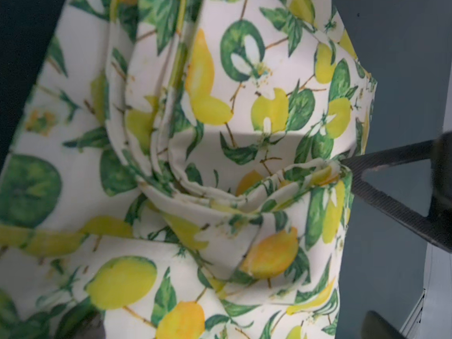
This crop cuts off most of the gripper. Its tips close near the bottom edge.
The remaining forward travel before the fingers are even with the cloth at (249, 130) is 0.05 meters.
